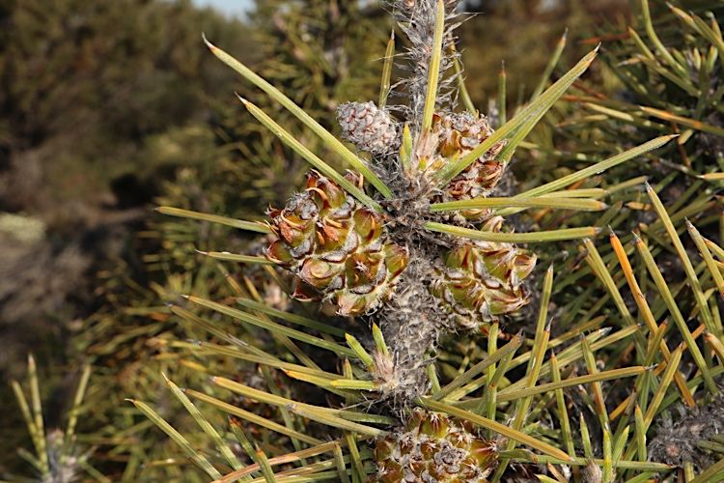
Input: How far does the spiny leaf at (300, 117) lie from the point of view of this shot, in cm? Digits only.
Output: 16.5
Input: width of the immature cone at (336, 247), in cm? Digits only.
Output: 2.3
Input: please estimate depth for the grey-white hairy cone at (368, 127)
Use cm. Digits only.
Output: 17.7
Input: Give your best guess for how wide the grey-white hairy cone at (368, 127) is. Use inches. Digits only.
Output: 0.3
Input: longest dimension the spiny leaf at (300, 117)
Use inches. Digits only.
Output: 1.5
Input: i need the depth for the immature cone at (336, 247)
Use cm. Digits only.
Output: 17.2
